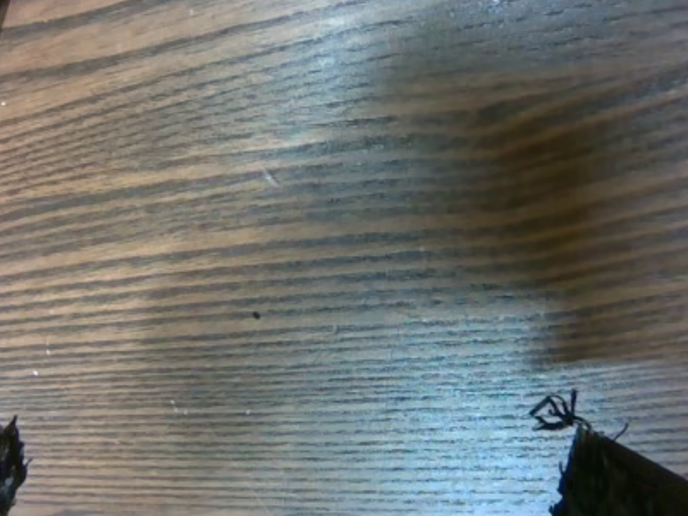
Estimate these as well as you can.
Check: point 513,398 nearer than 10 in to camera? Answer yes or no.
yes
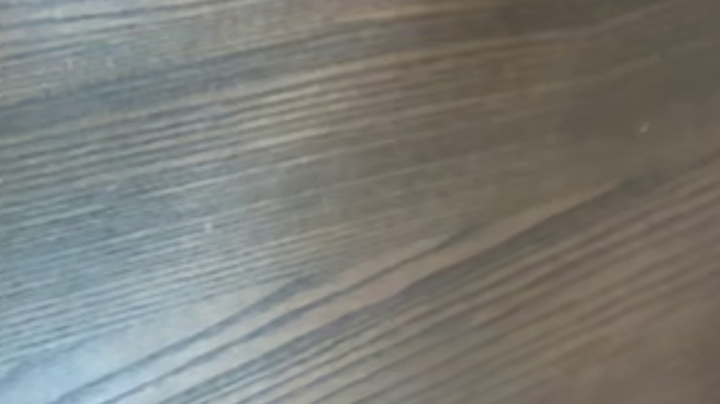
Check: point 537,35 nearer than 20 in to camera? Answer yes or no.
yes
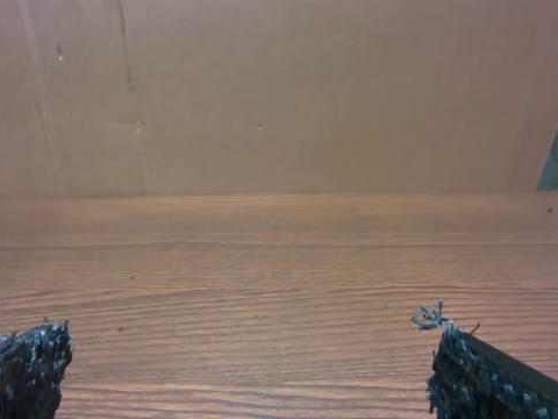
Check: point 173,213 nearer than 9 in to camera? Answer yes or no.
no
